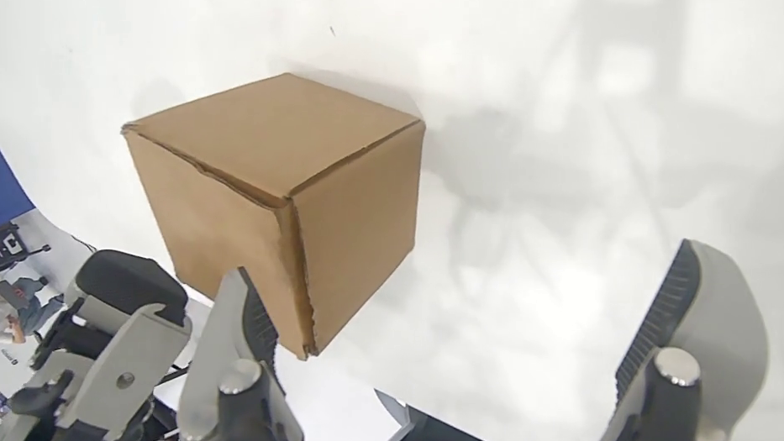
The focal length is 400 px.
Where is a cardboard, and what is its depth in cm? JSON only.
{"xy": [288, 178], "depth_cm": 11.9}
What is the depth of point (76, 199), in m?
0.393
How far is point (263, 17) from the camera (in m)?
0.174
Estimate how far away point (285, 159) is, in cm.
12.7
